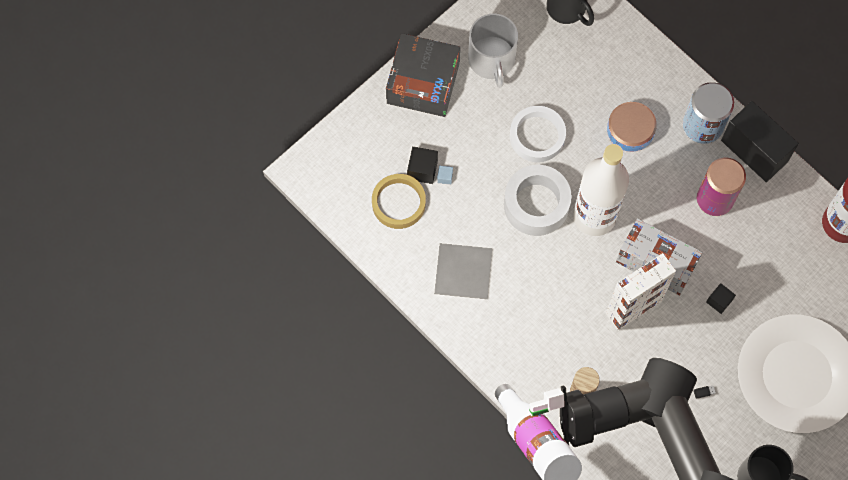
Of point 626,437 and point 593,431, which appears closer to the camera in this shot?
point 593,431

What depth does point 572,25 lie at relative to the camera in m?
3.04

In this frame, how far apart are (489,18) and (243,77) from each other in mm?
1000

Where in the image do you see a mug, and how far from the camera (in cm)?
(570,11), 299.1 cm

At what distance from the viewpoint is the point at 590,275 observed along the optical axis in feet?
9.47

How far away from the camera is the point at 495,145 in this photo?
2.96m

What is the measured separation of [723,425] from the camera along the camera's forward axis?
2804 mm

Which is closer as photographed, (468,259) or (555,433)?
(555,433)

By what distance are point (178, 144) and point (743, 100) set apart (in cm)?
128.3

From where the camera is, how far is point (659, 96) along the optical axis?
2.99m

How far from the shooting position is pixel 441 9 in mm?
3859

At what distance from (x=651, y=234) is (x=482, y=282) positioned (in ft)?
0.99

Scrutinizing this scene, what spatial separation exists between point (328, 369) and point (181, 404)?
1.057 ft

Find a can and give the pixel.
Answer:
[721,186]

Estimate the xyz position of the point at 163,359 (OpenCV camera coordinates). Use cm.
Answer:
(-56.2, 25.8, 359.4)

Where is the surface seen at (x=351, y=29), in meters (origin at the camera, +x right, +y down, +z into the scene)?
(-0.167, -0.485, 3.842)

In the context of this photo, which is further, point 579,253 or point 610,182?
point 579,253

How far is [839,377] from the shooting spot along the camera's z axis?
2.82 m

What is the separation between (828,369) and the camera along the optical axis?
9.288 feet
